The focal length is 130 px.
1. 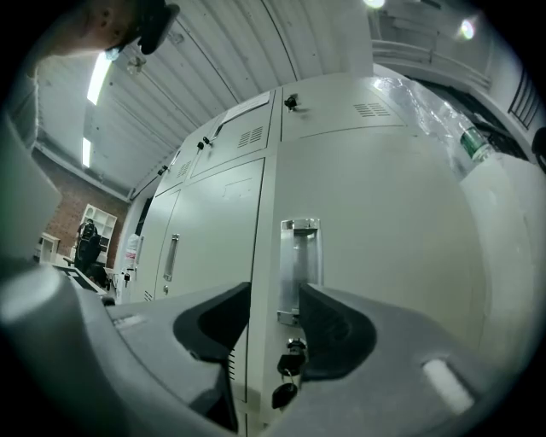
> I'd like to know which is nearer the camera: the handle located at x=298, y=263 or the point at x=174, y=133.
Comparing the handle located at x=298, y=263 with the point at x=174, y=133, the nearer to the camera is the handle located at x=298, y=263.
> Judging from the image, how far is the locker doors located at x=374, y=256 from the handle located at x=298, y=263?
A string stretched from the locker doors located at x=374, y=256 to the handle located at x=298, y=263 would measure 8 centimeters.
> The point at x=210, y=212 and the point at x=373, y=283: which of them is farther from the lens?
When the point at x=210, y=212 and the point at x=373, y=283 are compared by camera distance, the farther is the point at x=210, y=212.
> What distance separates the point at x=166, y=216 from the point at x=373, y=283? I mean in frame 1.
The point at x=373, y=283 lies at a distance from the point at x=166, y=216 of about 48 centimeters.
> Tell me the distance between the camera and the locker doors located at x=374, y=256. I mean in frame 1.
The locker doors located at x=374, y=256 are at a depth of 11 centimeters.
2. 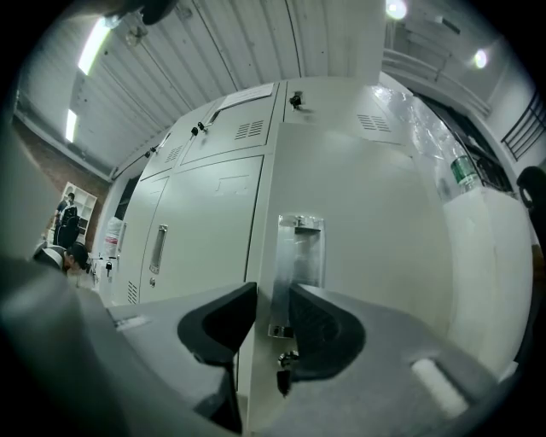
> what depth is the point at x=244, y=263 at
From the viewpoint of this photo, the point at x=244, y=263 is 18 centimeters away.
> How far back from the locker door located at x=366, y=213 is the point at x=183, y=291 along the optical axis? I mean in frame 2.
The depth of the point at x=183, y=291 exceeds that of the locker door located at x=366, y=213 by 3 centimeters.
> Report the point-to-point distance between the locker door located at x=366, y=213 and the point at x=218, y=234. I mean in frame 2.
The segment joining the locker door located at x=366, y=213 and the point at x=218, y=234 has a length of 22 centimeters.
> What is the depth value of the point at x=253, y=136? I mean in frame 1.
The range from the camera to the point at x=253, y=136 is 29 centimeters.
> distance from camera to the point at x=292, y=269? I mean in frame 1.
From the look of it, the point at x=292, y=269 is 13 centimeters from the camera.
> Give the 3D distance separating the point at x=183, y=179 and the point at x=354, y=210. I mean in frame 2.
Taking depth into account, the point at x=183, y=179 and the point at x=354, y=210 are 37 centimeters apart.
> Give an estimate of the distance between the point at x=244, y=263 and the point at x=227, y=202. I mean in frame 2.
In the real scene, the point at x=244, y=263 and the point at x=227, y=202 are separated by 11 centimeters, point to point.
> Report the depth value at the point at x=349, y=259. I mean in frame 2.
The point at x=349, y=259 lies at roughly 14 centimeters from the camera.
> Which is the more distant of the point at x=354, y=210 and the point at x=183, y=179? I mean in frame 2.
Between the point at x=354, y=210 and the point at x=183, y=179, the greater distance from the camera belongs to the point at x=183, y=179.
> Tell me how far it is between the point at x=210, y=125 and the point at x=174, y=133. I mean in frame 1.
The 3D distance between the point at x=210, y=125 and the point at x=174, y=133 comes to 189 centimeters.
